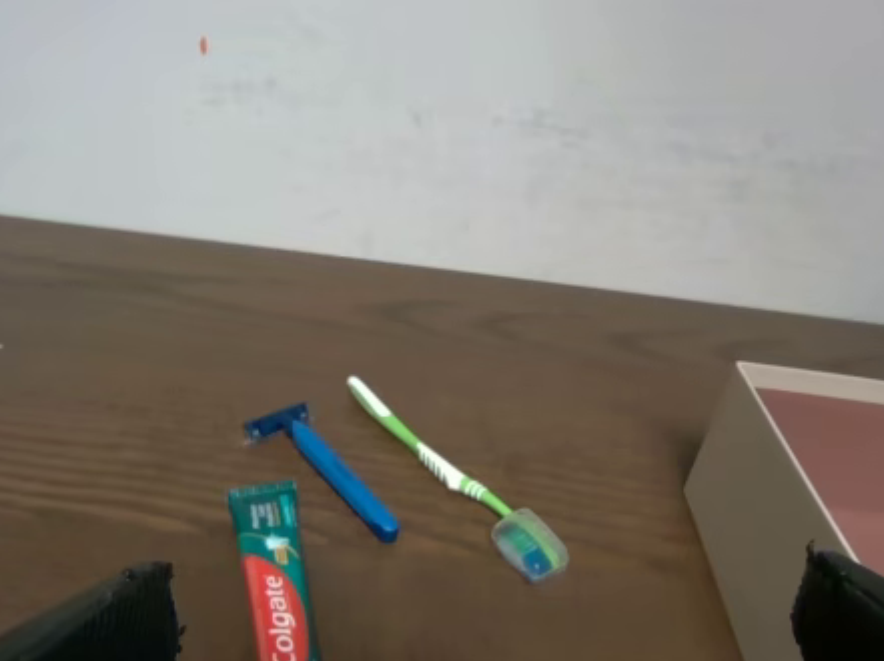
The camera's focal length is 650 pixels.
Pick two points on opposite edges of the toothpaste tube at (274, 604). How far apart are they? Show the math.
Real size ~ 2.2 cm
Opposite edges: (252, 608), (307, 600)
Apparent size = sqrt((307 - 252)**2 + (608 - 600)**2) = 56 px
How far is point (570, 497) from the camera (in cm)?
37.1
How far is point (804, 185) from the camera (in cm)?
58.8
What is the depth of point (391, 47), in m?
0.52
